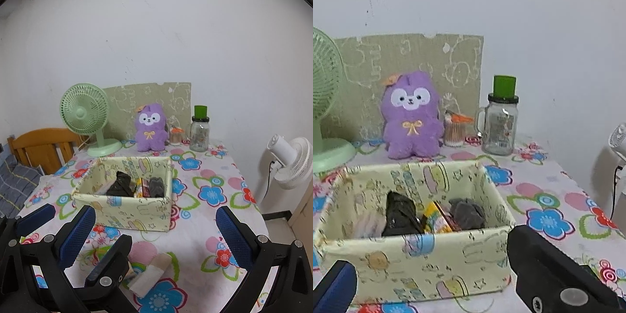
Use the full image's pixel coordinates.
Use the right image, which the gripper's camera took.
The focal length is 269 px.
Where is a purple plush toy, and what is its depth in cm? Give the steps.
Position in the image: (410, 115)
Edge pixels: (383, 117), (439, 112)
Size in the image = √((439 - 383)² + (117 - 112)²) = 56 px
Physical size ≈ 13.2 cm
Distance from the camera = focal length · physical size / size in the image = 269 · 13.2 / 56 = 63.4 cm
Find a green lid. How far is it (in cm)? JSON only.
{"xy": [504, 86], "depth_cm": 56.4}
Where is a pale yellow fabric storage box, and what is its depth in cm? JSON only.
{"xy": [413, 267], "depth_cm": 24.2}
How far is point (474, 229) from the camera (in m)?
0.32
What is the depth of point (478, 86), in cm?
68.6
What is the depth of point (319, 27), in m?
0.53
